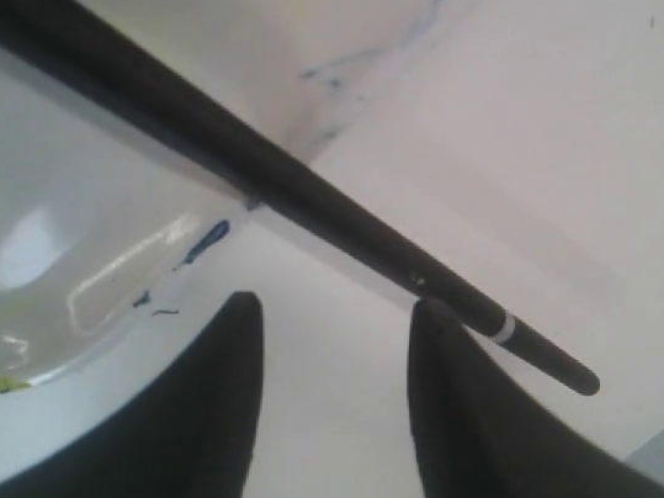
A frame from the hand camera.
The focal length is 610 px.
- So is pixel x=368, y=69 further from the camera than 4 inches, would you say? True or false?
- true
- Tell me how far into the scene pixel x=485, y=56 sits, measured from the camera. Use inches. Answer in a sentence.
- Relative to the camera, pixel x=485, y=56 sits at a depth of 5.6 inches.
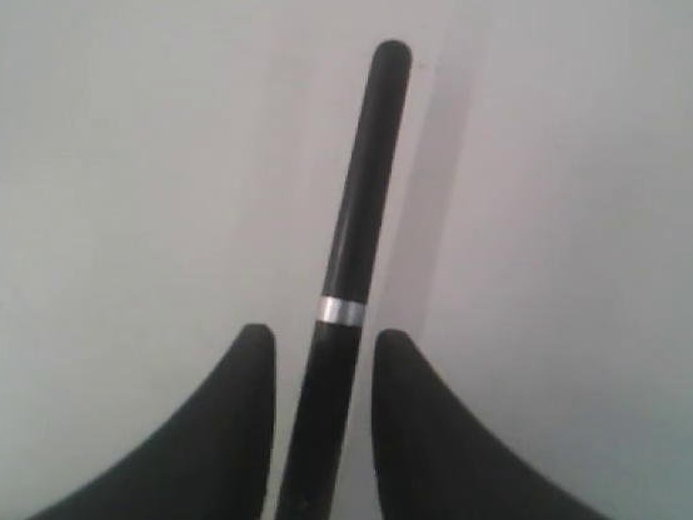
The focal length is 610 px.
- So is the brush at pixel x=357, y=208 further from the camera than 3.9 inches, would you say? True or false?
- true
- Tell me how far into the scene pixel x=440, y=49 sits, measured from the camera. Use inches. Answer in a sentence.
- Relative to the camera, pixel x=440, y=49 sits at a depth of 6.6 inches.
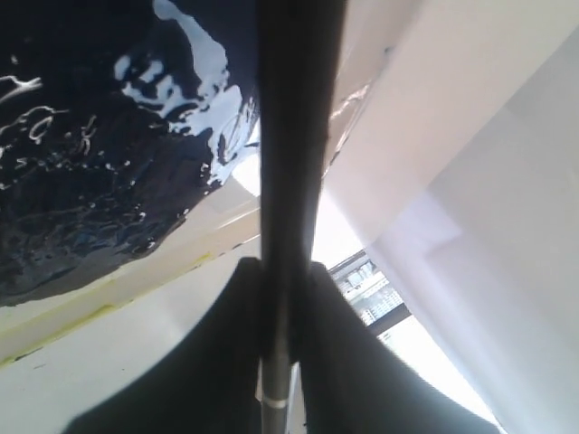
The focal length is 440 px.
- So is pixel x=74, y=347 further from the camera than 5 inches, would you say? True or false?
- true
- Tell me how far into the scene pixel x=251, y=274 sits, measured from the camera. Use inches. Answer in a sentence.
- Relative to the camera, pixel x=251, y=274 sits at a depth of 4.2 inches.
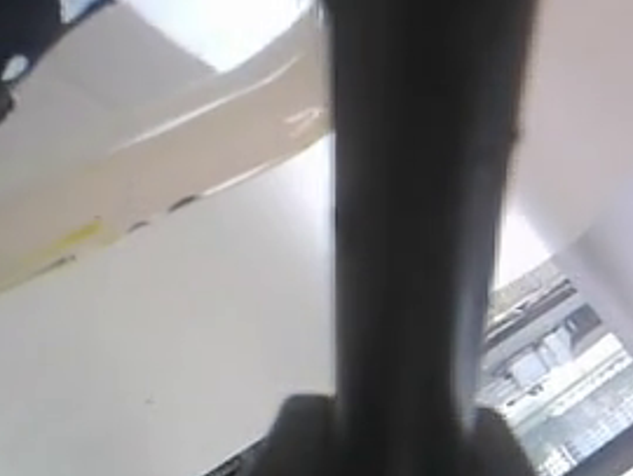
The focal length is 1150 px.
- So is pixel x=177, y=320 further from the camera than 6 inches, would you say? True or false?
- true
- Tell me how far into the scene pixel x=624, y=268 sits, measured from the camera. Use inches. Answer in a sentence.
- Relative to the camera, pixel x=624, y=268 sits at a depth of 28.6 inches.
